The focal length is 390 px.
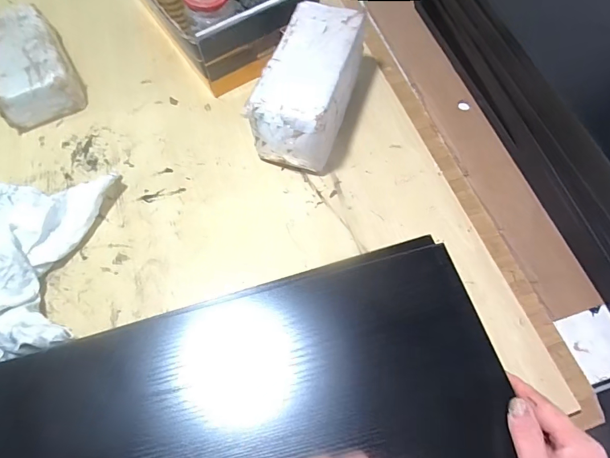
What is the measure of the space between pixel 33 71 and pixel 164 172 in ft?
0.792

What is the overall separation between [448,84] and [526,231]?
28.8 centimetres

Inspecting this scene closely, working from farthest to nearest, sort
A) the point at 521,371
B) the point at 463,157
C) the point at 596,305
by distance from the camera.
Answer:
the point at 463,157 → the point at 596,305 → the point at 521,371

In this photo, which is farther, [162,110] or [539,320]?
[162,110]

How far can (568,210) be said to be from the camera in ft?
1.553

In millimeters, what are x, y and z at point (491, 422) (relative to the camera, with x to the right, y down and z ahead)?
(155, 161, 317)

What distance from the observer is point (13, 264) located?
1.508ft

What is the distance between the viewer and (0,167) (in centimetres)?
58.6

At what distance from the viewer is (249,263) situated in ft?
1.642

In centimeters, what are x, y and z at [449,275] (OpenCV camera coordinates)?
(13.8, 4.4, 36.7)

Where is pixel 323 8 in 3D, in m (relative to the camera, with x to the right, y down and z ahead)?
(0.027, -0.311, 0.564)

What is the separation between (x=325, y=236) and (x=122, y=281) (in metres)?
0.259

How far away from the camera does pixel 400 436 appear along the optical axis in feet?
1.105

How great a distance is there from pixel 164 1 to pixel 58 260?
16.00 inches

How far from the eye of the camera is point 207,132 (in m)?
0.600

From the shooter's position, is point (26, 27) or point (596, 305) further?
point (26, 27)

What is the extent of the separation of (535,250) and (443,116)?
0.252 meters

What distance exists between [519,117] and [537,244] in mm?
175

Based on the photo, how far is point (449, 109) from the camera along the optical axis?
0.625 meters

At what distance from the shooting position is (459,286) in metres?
0.361

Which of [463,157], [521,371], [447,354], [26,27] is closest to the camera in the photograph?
[447,354]

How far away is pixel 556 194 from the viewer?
49.4 centimetres

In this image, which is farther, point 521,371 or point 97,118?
point 97,118
